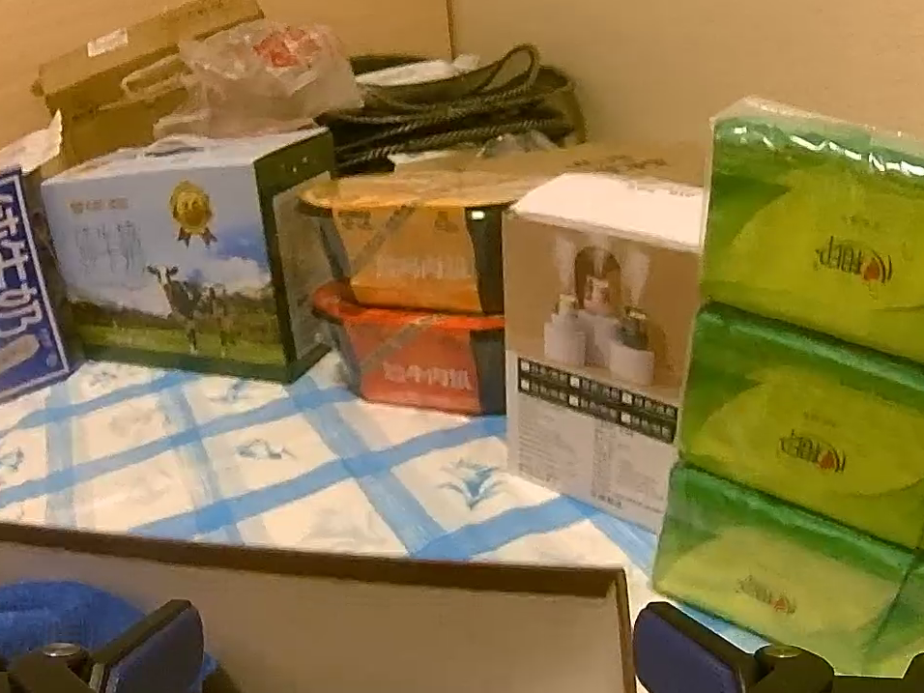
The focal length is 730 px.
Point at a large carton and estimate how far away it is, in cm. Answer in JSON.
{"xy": [600, 249], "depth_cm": 36.4}
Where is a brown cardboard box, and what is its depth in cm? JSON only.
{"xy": [84, 79], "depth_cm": 102.7}
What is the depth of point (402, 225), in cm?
48.7
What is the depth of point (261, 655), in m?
0.291
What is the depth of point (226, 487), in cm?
50.2
